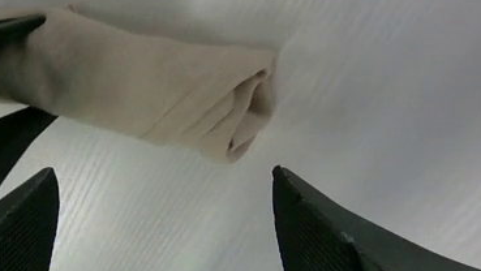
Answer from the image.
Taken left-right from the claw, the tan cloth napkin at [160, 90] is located 0.2 cm left.
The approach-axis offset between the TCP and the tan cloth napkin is 7.5 cm.
